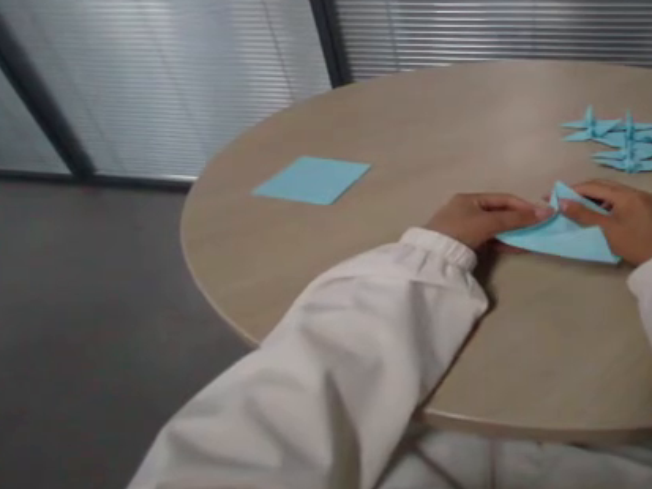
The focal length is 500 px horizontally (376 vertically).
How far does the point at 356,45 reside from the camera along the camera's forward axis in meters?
1.379

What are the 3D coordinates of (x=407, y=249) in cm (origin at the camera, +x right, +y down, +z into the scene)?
(5.7, 0.7, 38.7)

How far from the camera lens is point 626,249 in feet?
1.189

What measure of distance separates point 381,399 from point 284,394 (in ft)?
0.192

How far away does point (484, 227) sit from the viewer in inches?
15.99

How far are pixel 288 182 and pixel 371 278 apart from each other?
28.3cm

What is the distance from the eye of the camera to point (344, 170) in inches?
25.02

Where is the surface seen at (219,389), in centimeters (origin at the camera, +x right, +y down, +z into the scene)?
(-5.3, 10.3, 37.3)

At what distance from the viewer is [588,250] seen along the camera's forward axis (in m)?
0.379

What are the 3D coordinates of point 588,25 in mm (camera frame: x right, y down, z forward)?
(951, -1065, 1572)

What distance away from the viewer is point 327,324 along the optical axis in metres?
0.368

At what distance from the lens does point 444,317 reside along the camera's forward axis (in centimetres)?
38.8

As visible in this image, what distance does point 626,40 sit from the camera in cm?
147.8

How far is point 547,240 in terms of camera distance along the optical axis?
0.399 m
